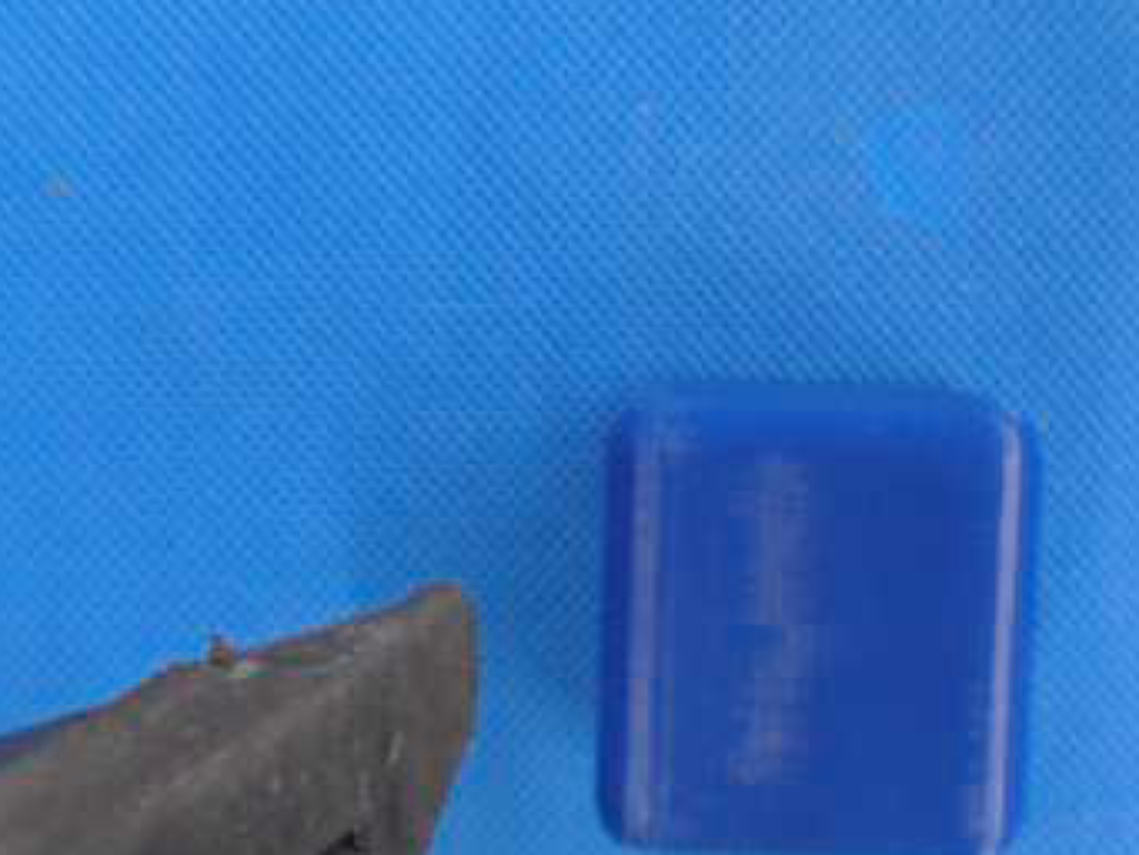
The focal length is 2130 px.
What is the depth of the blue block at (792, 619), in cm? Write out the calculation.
Real size ≈ 3.5 cm
Edges: (605, 614), (1019, 626)
Size in the image = √((1019 - 605)² + (626 - 614)²) = 414 px
Distance = focal length · real size / size in the image = 2130 · 3.5 / 414 = 18.0 cm
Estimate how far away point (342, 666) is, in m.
0.139
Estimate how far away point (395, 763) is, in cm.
14.7
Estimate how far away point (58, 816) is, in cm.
10.8
